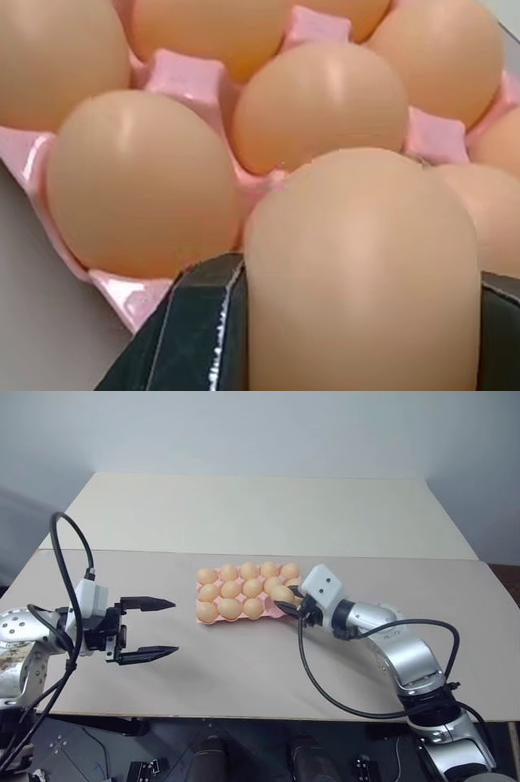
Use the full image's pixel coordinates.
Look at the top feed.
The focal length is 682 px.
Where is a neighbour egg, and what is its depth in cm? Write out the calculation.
Position in the image: (145, 181)
Edges: (49, 215), (229, 155)
Apparent size = √((229 - 49)² + (215 - 155)²) = 190 px
True size ≈ 4.1 cm
Distance from the camera = focal length · true size / apparent size = 682 · 4.1 / 190 = 14.7 cm
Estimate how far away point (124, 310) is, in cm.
13.6
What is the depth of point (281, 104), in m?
0.165
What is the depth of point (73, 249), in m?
0.145
